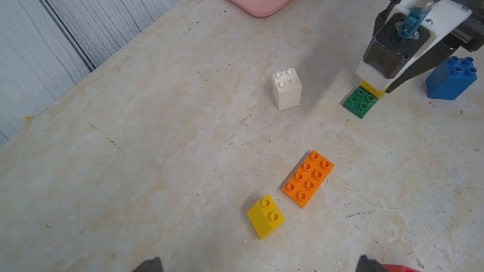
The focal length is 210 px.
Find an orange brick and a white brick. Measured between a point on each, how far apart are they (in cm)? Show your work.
Orange brick: at (311, 174), depth ≈ 25.0 cm
White brick: at (288, 85), depth ≈ 27.2 cm
Gap across the image ≈ 10.7 cm
Depth gap = 27.2 − 25.0 = 2.2 cm
Total distance = √(gap across the image² + depth gap²) = √(10.7² + 2.2²) = 10.9 cm
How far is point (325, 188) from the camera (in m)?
0.251
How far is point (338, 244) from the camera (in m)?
0.226
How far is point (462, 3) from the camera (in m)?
0.178
